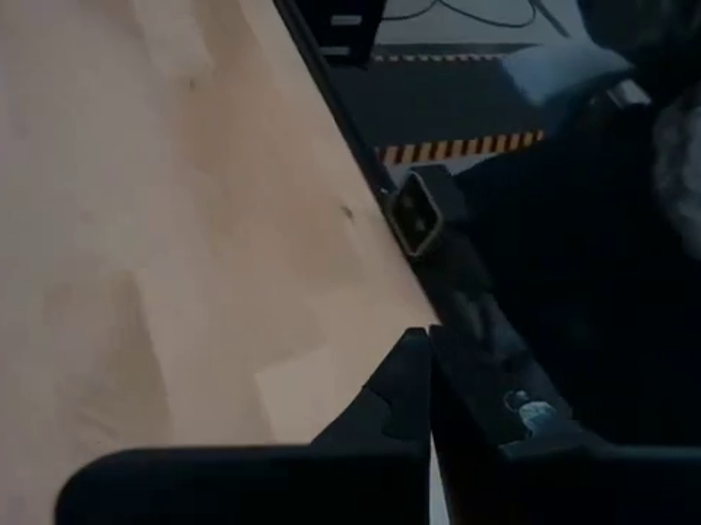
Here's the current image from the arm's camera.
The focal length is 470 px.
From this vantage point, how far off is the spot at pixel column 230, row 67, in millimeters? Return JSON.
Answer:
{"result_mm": 369}
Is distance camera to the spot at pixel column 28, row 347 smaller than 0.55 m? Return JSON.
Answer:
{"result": true}
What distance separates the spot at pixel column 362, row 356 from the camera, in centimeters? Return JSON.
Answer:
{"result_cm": 27.3}
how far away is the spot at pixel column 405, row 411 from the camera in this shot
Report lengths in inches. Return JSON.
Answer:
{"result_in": 2.6}
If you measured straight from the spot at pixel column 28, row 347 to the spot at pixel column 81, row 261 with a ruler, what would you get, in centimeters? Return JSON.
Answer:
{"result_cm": 5.0}
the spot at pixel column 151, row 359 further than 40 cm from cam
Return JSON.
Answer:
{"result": false}
